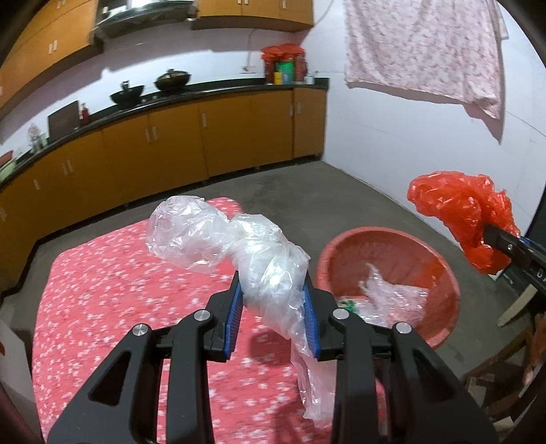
How far does the camera sit from the point at (271, 73)? No need to be exact. -> 1.7 m
Can you tell how far the point at (224, 138) is from the camera? No need to be exact. -> 1.5 m
If I drew a straight line from the point at (271, 73) to the point at (230, 44), how long would it be? No need to be exact. -> 0.5 m
How far apart are the point at (110, 160) and the point at (142, 75) in real space, point to point? No need to be exact. -> 0.9 m
I want to know how far the point at (110, 160) is from the camera. No need to be exact. -> 1.2 m
The point at (445, 203) or the point at (310, 148), which one's closer? -> The point at (445, 203)
Give me the range from the camera to the point at (230, 44). No need to be exact. -> 1.5 m
Has the point at (142, 75) got more than 0.5 m of space between it and the camera? Answer yes or no. -> Yes
